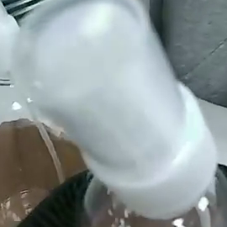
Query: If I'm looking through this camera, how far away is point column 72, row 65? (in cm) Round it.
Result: approximately 7 centimeters
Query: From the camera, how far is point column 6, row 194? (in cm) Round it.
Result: approximately 23 centimeters
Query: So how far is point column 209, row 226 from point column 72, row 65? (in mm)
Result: approximately 58 millimeters
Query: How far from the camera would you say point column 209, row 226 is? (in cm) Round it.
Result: approximately 10 centimeters
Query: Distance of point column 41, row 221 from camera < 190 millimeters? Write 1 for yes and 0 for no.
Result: 1
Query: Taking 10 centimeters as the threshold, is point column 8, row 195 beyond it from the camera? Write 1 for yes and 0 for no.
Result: 1
